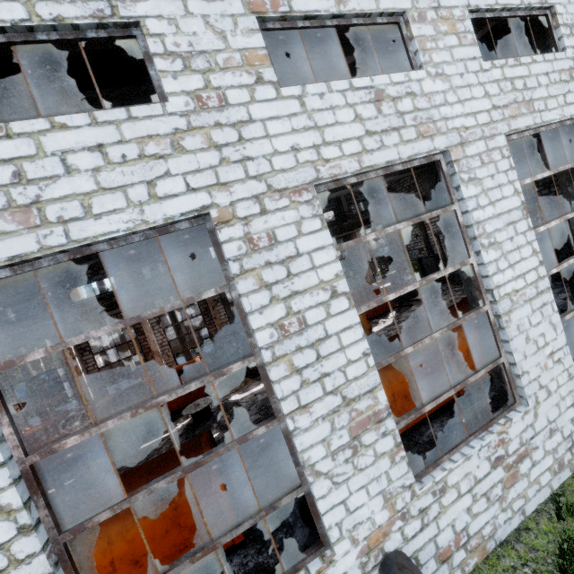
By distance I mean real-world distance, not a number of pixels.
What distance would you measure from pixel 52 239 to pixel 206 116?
2.44 metres

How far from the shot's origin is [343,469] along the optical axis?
13.8ft

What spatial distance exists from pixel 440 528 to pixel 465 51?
860 cm

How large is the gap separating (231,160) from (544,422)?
7523 mm

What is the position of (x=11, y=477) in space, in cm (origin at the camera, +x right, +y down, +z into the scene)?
(-287, 199, 299)

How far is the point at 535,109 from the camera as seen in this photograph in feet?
20.1

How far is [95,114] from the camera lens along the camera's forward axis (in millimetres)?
3430

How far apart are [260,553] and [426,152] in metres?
8.73

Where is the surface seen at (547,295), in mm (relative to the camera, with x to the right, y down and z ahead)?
(5362, 175, 5906)

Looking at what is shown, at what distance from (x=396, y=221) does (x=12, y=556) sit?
27935mm

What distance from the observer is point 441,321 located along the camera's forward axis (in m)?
9.47

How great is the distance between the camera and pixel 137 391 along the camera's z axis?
1582cm

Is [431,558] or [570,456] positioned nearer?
[431,558]

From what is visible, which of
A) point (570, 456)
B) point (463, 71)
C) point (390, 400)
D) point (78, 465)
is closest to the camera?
point (463, 71)

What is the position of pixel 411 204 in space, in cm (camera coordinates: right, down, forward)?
(1047, -692, 2419)

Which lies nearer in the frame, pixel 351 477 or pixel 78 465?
pixel 351 477

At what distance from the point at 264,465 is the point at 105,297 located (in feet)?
54.4

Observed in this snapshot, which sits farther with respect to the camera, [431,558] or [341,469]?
[431,558]

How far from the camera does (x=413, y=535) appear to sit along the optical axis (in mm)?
4535

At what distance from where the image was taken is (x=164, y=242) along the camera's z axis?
4.52m

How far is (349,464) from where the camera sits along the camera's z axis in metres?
4.25

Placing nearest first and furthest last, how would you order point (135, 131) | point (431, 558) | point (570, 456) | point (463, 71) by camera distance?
point (135, 131) → point (431, 558) → point (463, 71) → point (570, 456)

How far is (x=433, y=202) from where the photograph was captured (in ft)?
21.6
